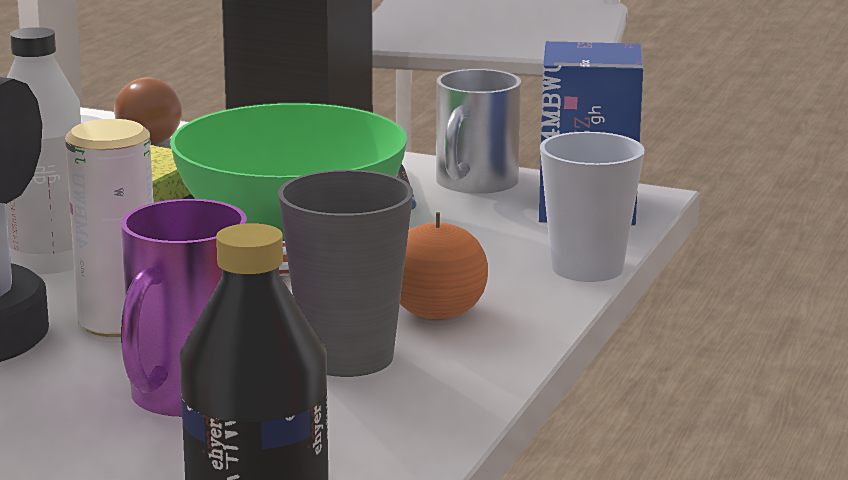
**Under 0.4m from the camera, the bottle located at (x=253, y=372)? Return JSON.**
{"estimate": false}

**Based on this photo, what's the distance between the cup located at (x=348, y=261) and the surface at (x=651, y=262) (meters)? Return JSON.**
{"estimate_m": 0.32}

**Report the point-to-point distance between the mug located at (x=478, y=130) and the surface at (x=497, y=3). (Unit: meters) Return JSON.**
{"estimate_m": 1.92}

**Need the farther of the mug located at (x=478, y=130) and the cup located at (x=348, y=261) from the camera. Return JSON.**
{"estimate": "mug"}

